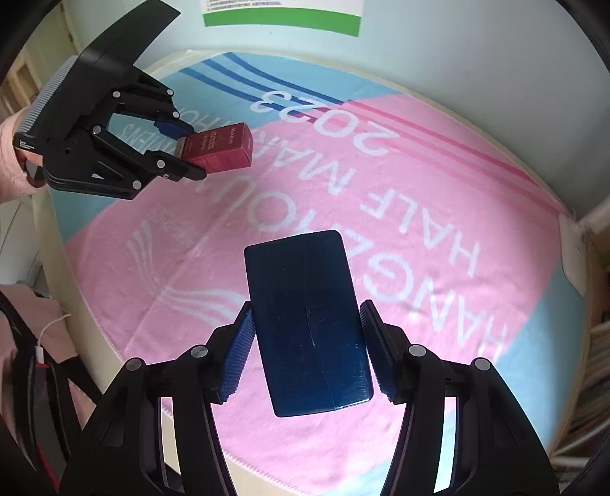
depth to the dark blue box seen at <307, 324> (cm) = 10.1
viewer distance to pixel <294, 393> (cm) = 9.1
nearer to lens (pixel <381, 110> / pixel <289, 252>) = pixel <289, 252>
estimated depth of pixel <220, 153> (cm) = 16.4
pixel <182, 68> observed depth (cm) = 40.8
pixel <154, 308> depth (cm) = 19.0
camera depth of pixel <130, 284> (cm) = 19.8
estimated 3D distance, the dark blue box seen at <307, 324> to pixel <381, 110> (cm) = 34.6
